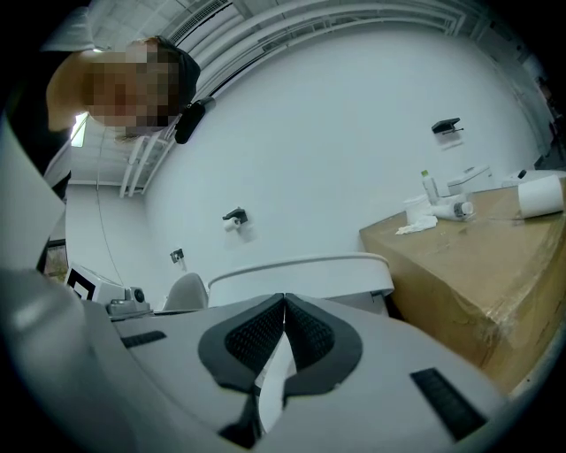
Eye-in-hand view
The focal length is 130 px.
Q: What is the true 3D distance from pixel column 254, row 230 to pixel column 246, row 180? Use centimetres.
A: 40.7 cm
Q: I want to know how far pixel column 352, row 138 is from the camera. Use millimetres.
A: 709 mm
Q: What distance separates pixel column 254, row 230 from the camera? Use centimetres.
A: 101.6 cm
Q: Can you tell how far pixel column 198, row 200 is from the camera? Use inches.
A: 48.2 in
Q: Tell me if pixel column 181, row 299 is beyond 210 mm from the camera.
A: yes
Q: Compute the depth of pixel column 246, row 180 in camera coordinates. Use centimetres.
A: 100.3 cm
